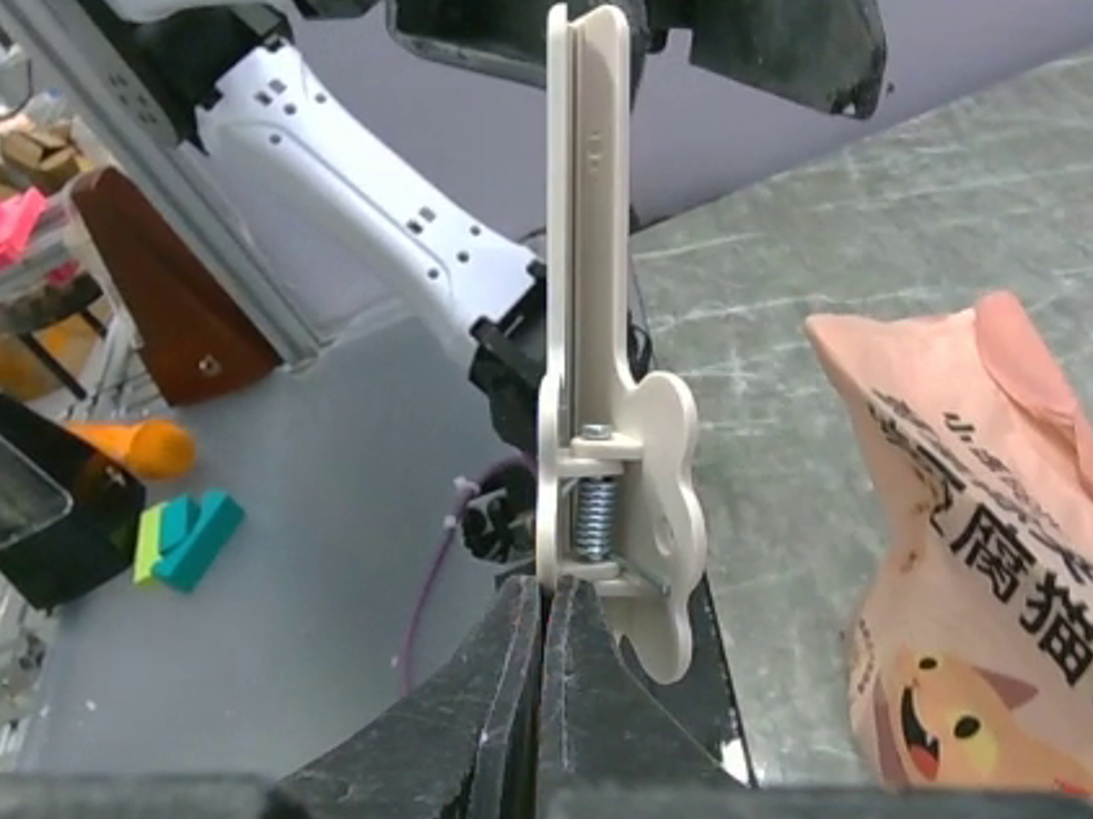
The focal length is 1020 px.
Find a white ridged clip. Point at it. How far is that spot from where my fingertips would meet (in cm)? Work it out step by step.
Where the fingertips would meet: pixel (550, 603), depth ≈ 14.9 cm
White ridged clip: pixel (622, 522), depth ≈ 15.8 cm
Ahead = object depth - fingertip depth = 15.8 - 14.9 = 0.9 cm
Right of the fingertips ≈ 1.1 cm
Down from the fingertips ≈ -1.1 cm
Total distance = √(ahead² + right² + down²) = √(0.9² + 1.1² + (-1.1)²) = 1.8 cm
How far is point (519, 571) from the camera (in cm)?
62.0
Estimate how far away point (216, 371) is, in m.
0.871
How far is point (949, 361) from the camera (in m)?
0.410
